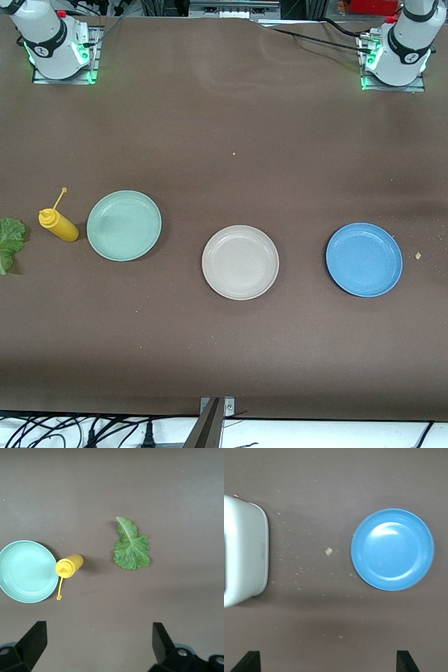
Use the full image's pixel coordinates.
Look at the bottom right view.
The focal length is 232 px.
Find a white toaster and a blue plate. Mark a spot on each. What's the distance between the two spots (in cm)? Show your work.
White toaster: at (241, 554), depth ≈ 44.3 cm
Blue plate: at (393, 549), depth ≈ 57.1 cm
Gap across the image ≈ 32.0 cm
Depth gap = 57.1 - 44.3 = 12.8 cm
Straight-line distance = √(gap across the image² + depth gap²) = √(32.0² + 12.8²) = 34.5 cm
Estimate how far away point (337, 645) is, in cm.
61.2
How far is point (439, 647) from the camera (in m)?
0.605
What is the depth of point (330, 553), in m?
0.586
